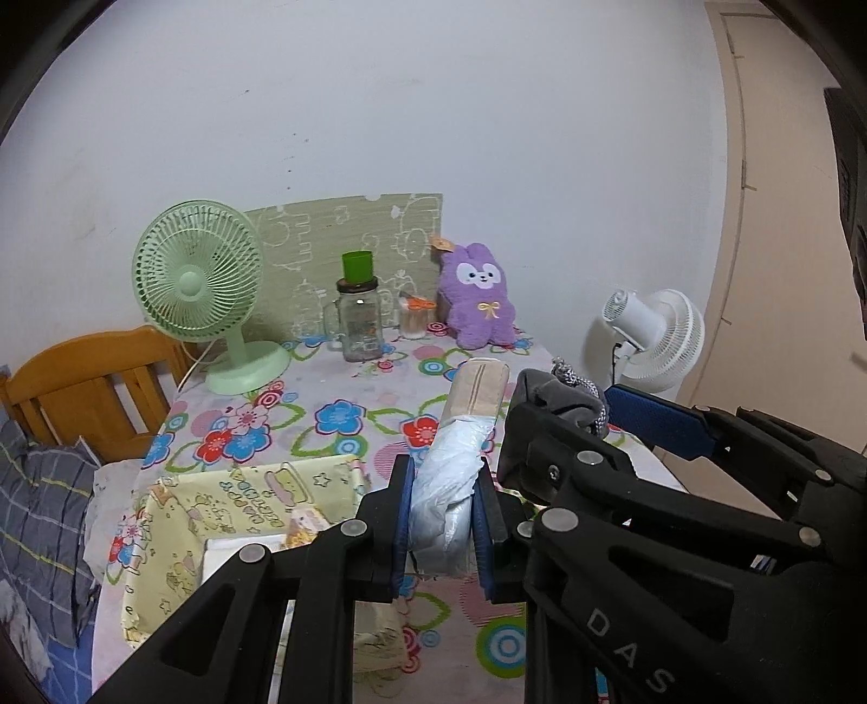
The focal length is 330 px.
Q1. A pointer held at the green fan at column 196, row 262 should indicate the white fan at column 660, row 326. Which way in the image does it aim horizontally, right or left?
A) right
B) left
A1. A)

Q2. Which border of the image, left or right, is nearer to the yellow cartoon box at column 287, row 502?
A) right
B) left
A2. B)

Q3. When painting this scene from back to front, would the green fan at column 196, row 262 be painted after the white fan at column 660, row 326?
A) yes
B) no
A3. A)

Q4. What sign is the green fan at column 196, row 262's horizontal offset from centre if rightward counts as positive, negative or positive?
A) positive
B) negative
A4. B)

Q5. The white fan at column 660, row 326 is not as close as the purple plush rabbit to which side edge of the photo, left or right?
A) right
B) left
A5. B)

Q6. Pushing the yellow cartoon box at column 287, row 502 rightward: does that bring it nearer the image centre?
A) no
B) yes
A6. B)

